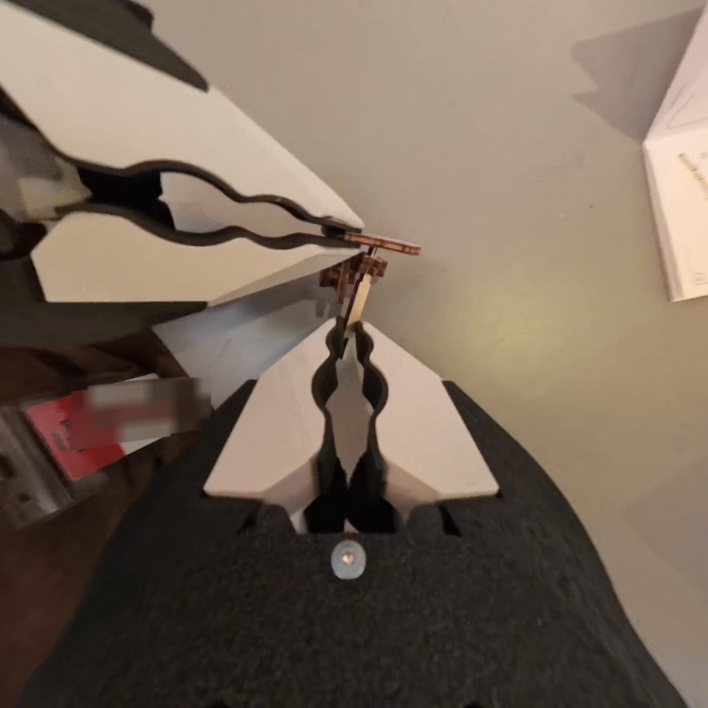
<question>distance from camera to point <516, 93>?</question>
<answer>approximately 17.2 centimetres</answer>
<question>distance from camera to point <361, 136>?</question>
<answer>approximately 18.2 centimetres</answer>
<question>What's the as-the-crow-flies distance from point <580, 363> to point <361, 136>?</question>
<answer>approximately 18.8 centimetres</answer>
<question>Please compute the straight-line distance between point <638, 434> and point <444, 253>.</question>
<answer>approximately 15.2 centimetres</answer>
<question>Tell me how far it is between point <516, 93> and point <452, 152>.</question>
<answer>approximately 4.7 centimetres</answer>
